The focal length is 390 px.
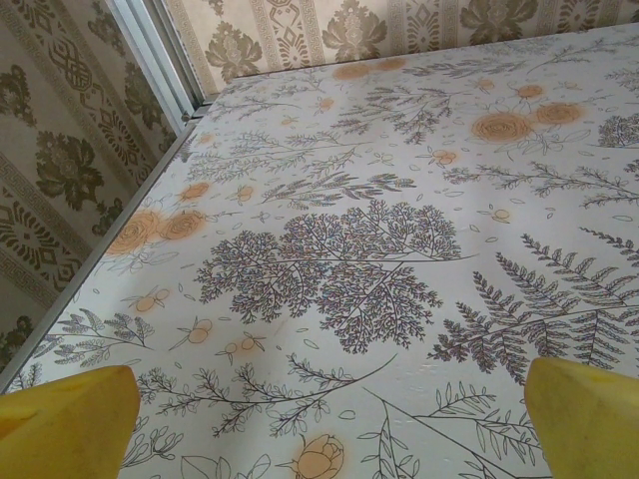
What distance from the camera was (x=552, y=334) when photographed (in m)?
0.169

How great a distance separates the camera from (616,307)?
17.1 cm

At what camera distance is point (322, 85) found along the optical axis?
39.4 centimetres

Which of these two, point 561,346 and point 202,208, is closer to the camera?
point 561,346

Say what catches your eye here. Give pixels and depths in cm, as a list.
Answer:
- metal rail (150, 40): 41.2 cm

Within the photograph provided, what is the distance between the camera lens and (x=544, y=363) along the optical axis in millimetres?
86

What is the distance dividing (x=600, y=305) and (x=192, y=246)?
23.1cm

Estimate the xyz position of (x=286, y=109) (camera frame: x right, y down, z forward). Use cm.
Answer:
(-3.5, -12.6, 37.3)

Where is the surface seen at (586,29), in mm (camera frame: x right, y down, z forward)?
(254, -203, 371)

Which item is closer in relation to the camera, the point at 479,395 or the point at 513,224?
the point at 479,395

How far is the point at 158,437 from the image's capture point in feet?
0.568

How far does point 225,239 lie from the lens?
25.9 cm

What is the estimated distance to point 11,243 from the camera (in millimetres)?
293

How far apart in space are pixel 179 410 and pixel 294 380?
5.6cm

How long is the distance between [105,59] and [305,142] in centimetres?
23.3

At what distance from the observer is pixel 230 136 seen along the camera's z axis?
14.14 inches

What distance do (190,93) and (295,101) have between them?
6.27 inches
